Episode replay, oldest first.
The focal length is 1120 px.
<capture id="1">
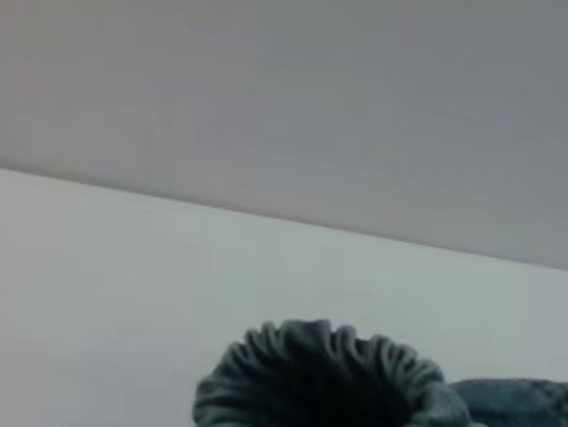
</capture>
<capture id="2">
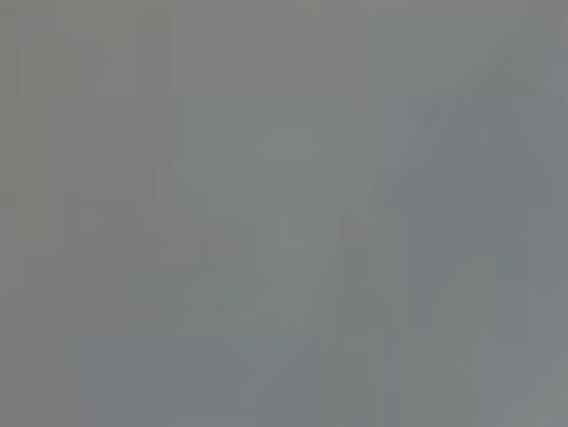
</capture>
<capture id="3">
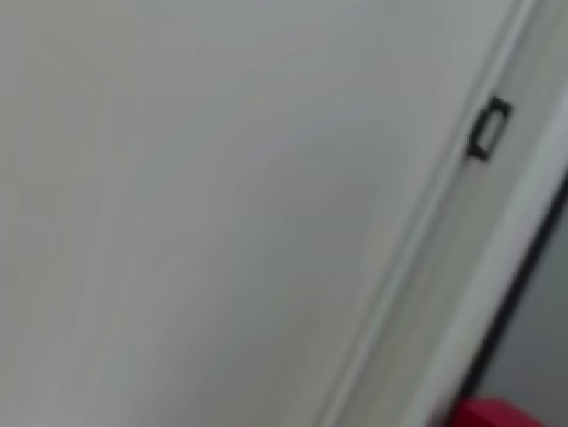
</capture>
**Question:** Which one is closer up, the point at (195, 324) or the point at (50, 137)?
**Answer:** the point at (50, 137)

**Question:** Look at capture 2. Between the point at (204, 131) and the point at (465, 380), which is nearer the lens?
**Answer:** the point at (204, 131)

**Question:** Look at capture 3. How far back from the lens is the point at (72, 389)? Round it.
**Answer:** 0.64 m

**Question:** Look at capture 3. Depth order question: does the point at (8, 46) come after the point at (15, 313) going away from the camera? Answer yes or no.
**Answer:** no

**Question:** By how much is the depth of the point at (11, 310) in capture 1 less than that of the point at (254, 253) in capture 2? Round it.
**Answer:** 0.09 m

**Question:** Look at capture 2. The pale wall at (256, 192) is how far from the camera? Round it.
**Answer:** 0.37 m

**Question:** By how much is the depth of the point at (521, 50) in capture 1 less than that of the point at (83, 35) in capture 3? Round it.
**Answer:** 0.13 m

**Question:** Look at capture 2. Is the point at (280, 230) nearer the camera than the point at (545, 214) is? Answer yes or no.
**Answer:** yes

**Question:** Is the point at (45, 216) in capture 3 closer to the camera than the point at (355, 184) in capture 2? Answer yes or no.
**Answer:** no

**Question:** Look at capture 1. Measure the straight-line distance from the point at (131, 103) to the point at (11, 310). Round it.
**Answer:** 0.08 m

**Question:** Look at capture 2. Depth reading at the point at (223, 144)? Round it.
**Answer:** 0.36 m

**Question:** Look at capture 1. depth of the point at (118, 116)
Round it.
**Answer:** 0.34 m

